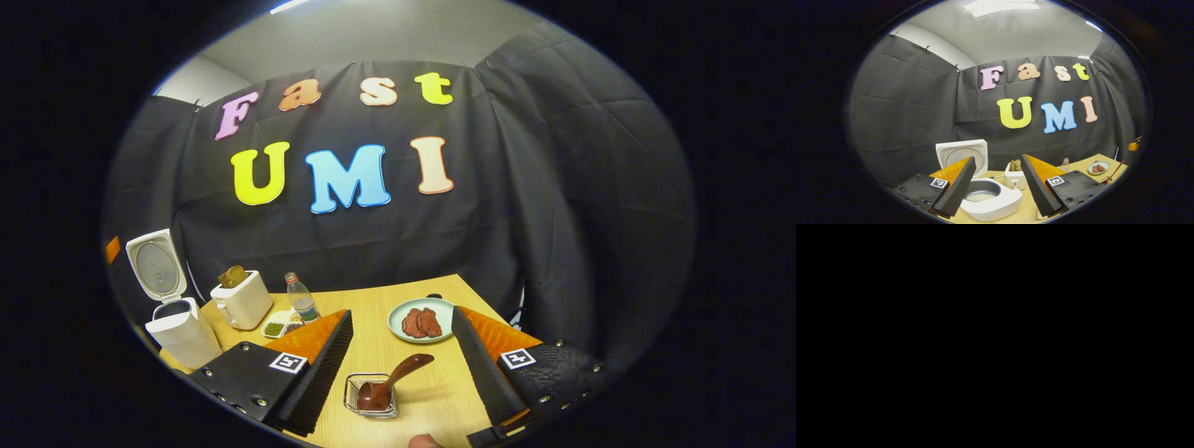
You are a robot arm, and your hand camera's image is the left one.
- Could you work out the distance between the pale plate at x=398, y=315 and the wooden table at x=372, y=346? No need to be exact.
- 6 inches.
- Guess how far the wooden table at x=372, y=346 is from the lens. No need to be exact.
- 16 inches.
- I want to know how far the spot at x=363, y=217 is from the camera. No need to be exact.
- 34 inches.
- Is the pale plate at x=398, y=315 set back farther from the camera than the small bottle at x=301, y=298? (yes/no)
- Yes.
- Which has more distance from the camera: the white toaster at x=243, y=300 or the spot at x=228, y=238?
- The spot at x=228, y=238.
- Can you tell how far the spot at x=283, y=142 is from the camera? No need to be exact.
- 30 inches.
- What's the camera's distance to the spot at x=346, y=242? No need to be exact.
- 34 inches.
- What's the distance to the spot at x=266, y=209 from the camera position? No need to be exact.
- 31 inches.
